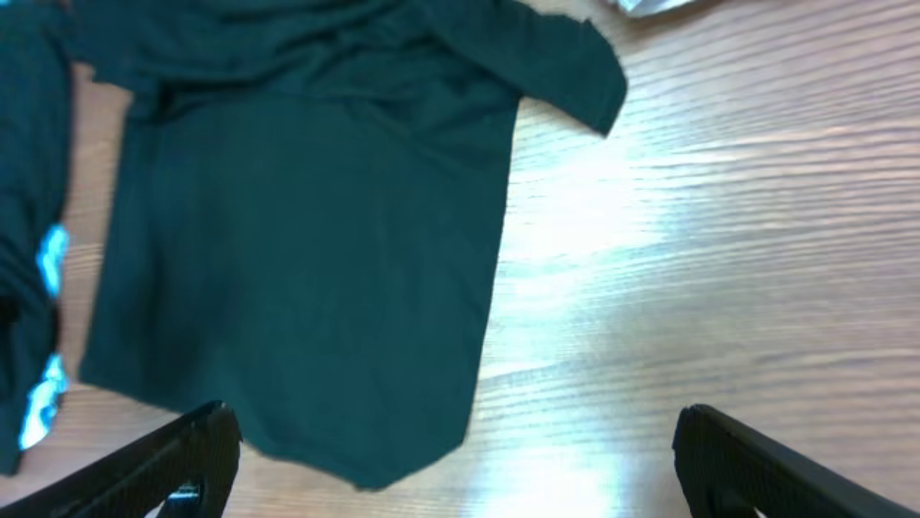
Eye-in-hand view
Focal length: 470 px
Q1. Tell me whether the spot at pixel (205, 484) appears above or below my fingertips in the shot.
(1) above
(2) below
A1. 2

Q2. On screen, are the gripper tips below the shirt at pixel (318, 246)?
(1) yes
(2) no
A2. 1

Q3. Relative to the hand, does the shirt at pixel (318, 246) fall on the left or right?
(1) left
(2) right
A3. 1

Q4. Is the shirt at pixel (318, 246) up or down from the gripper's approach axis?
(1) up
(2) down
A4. 2

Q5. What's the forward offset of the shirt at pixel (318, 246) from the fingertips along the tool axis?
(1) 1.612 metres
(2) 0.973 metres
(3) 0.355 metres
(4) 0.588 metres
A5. 3

